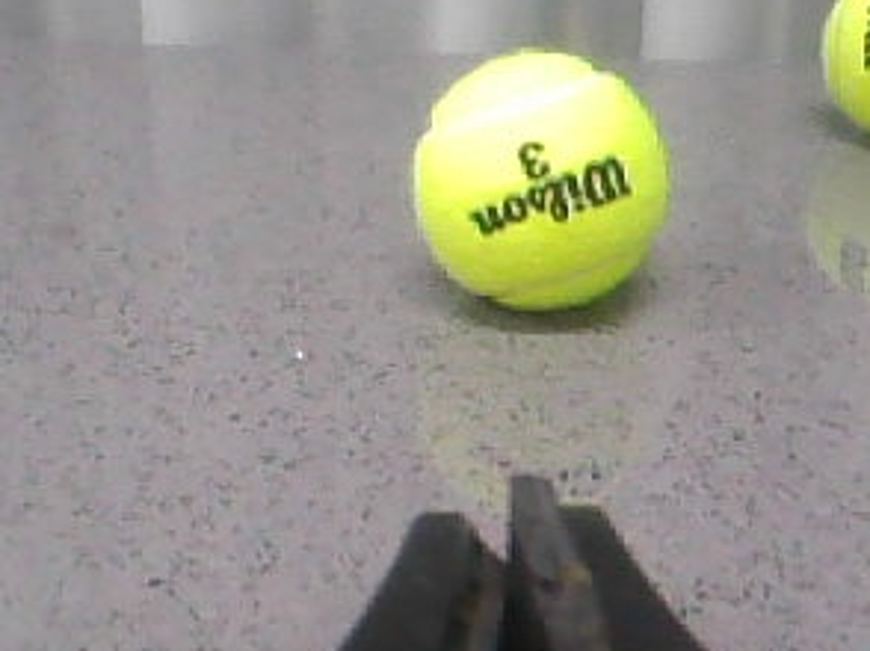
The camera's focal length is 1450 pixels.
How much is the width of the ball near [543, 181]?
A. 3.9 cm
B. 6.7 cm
B
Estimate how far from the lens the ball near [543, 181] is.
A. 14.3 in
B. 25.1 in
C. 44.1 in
A
